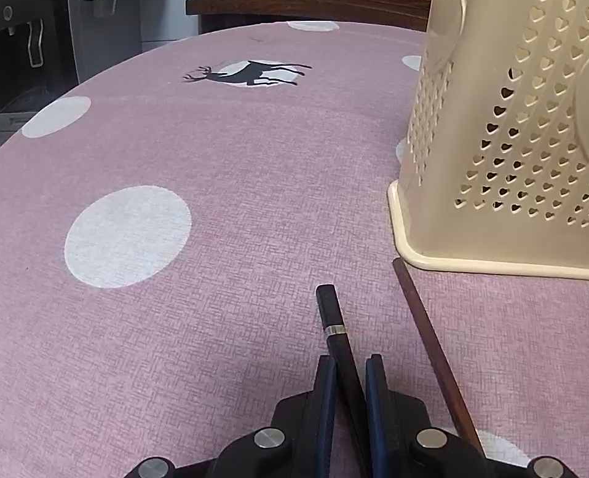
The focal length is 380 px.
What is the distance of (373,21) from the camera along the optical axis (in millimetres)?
605

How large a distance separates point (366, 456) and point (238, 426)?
43mm

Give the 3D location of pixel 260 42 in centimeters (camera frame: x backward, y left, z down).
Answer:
(-38.0, 4.4, -21.8)

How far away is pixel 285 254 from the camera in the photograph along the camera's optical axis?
0.166 metres

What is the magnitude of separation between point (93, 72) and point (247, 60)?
0.547m

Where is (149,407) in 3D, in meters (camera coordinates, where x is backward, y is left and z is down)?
(-0.116, 0.053, 0.057)

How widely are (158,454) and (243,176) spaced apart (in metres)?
0.145

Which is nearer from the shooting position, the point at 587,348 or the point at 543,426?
the point at 543,426

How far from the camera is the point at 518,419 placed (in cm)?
11.0

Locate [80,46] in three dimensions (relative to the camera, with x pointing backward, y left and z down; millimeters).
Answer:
(-596, 442, -388)

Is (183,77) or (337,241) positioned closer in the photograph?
(337,241)

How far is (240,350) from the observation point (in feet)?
0.437

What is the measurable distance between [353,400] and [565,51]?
13.0 cm

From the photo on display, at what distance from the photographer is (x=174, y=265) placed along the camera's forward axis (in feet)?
0.527

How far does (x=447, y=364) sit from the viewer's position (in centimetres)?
12.8

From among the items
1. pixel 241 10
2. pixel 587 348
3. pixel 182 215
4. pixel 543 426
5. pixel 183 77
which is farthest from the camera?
pixel 241 10

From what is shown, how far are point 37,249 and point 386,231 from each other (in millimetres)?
182

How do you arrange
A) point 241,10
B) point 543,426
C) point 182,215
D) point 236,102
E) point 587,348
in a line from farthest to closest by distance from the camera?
1. point 241,10
2. point 236,102
3. point 182,215
4. point 587,348
5. point 543,426

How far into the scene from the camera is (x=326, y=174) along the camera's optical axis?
0.681 ft

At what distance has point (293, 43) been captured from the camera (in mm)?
377

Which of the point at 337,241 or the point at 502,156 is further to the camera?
the point at 337,241

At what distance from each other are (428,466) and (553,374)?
0.098 m

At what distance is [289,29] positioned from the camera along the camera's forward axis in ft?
1.393
